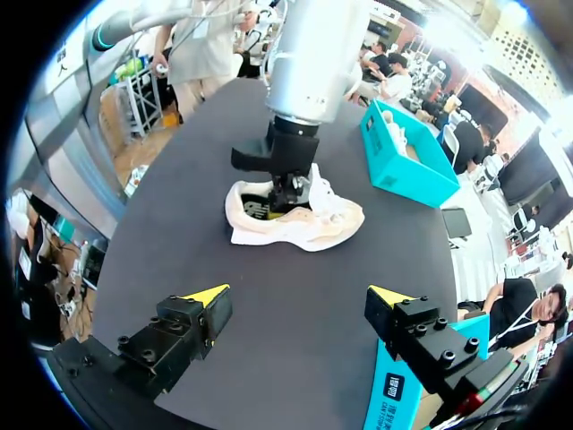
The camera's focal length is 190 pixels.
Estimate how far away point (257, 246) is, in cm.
36.6
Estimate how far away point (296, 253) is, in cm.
37.7
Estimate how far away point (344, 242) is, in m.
0.414
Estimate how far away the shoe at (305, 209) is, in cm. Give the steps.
Real span ≈ 23.0 cm
Edges: (231, 227), (347, 200)
Span in the image = sqrt((347 - 231)^2 + (227 - 200)^2) = 119 px
Distance = focal length * real span / span in the image = 190 * 23.0 / 119 = 36.7 cm
